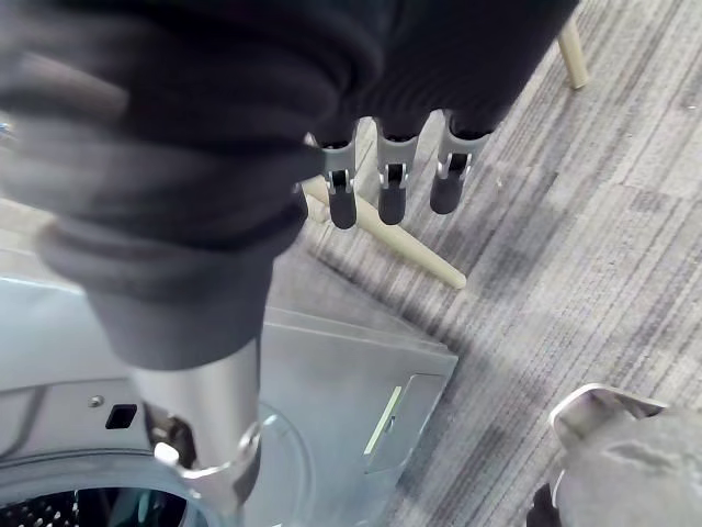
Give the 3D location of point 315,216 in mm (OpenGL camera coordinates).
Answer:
(-46, 152, -826)

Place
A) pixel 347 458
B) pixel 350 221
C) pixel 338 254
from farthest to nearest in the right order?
pixel 338 254 > pixel 347 458 > pixel 350 221

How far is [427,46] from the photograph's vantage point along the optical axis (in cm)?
6.5

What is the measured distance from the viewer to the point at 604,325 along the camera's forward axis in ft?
1.340

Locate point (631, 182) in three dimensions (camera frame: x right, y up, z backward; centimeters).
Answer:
(36.7, 12.1, -42.8)

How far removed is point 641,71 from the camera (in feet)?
1.476

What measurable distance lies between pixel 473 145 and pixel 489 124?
0.023 meters

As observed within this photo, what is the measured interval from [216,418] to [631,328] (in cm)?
47.8

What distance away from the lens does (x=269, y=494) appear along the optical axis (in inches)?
13.10

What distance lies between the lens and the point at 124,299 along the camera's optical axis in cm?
6.1

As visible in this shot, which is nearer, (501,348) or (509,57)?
(509,57)

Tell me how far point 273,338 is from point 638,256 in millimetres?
431

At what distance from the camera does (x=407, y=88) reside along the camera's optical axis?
7.6cm

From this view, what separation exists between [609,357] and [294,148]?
480mm

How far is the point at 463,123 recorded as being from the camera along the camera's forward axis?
0.101m

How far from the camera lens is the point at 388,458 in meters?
0.454

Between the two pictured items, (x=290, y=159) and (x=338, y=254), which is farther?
(x=338, y=254)

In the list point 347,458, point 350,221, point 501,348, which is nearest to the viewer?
point 350,221

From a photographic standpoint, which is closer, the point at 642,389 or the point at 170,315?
the point at 170,315

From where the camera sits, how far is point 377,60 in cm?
6.4

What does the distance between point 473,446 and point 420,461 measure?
85 millimetres

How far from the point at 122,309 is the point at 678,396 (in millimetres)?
497

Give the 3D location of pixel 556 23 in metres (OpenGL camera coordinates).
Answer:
(0.042, 0.049, -0.066)
